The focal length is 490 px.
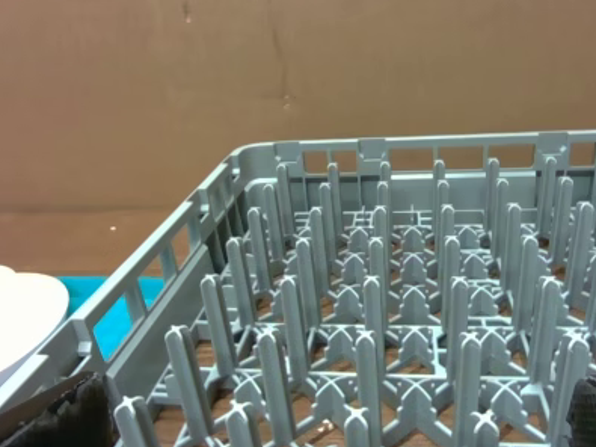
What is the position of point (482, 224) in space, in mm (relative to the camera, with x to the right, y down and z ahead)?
(195, 1, 502)

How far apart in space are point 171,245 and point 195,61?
0.301m

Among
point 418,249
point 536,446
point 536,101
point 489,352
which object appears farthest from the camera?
point 536,101

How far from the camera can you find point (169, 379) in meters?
0.338

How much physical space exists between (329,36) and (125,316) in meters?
0.362

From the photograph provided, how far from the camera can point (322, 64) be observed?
0.562 meters

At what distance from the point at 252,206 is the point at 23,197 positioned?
1.281 feet

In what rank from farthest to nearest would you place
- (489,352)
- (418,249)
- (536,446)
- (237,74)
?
(237,74) → (418,249) → (489,352) → (536,446)

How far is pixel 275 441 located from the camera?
28.7 centimetres

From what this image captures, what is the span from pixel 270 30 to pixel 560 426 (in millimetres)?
482

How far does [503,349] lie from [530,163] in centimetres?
27.3

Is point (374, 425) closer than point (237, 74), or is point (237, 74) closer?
point (374, 425)

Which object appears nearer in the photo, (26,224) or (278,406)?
(278,406)

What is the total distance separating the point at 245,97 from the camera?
0.597 metres

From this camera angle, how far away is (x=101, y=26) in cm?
60.1

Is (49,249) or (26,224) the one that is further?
(26,224)

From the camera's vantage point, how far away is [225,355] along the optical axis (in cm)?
34.0

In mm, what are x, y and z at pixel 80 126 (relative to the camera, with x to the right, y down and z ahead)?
(-280, -127, 659)

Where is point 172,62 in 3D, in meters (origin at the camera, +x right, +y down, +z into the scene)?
(-0.148, -0.193, 0.599)

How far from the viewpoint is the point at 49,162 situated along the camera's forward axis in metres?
0.691

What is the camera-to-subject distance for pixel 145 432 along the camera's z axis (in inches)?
9.05

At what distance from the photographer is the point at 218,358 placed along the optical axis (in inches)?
13.45

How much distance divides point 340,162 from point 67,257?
1.089ft
